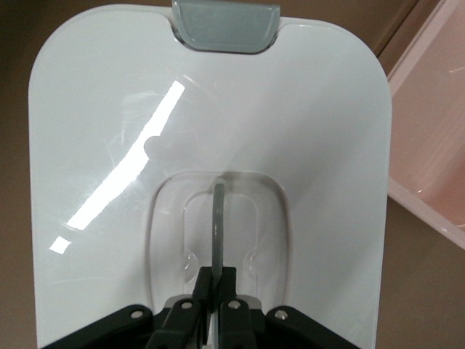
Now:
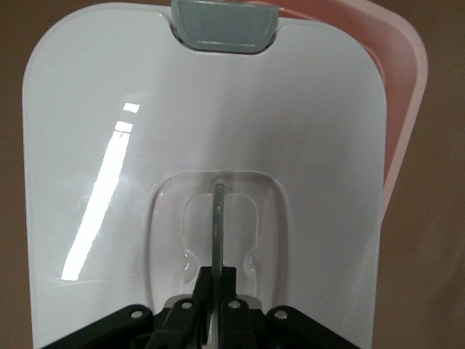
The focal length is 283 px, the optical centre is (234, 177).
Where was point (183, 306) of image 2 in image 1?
on the gripper
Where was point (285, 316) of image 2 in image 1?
on the gripper
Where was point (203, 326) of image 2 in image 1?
on the gripper
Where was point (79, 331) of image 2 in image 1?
on the gripper
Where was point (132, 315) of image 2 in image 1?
on the gripper
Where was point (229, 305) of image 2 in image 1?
on the gripper
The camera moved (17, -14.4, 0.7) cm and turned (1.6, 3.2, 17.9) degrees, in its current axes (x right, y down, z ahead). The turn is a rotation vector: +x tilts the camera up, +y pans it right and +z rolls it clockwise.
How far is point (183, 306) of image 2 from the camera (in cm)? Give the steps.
Same point in image 1: it moves with the camera, so can't triangulate
Estimated depth ≈ 11.6 cm
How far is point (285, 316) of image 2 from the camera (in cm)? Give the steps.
Same point in image 1: it moves with the camera, so can't triangulate
Estimated depth ≈ 10.7 cm
